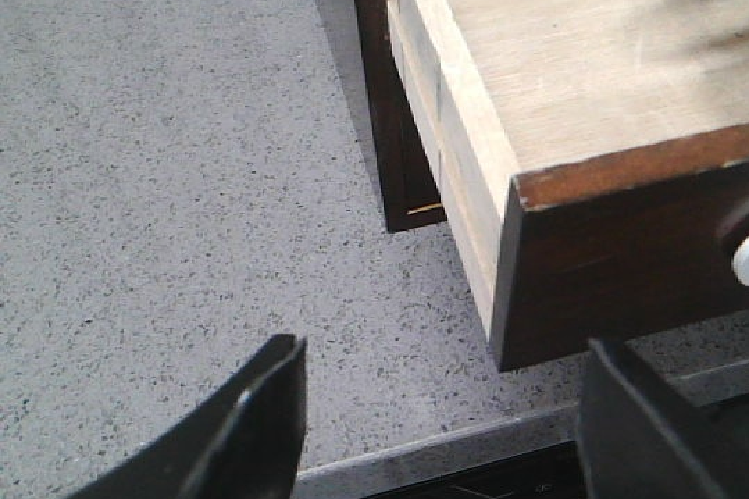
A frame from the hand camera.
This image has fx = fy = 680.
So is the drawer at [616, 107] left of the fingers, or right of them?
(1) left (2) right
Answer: (2)
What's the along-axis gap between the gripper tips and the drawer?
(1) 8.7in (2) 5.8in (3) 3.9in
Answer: (2)
